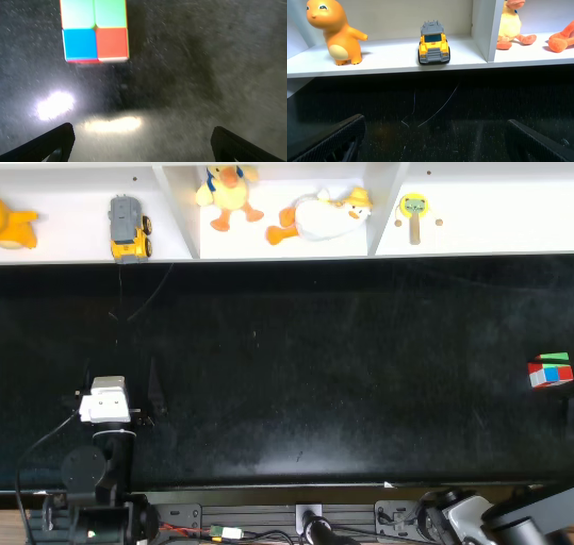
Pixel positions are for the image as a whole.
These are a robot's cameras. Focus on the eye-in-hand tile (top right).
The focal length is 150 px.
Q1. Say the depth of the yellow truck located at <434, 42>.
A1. I'd say 27.1 cm.

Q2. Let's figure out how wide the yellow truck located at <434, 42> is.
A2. I'd estimate 5.3 cm.

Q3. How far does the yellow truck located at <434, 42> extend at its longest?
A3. I'd guess 8.4 cm.

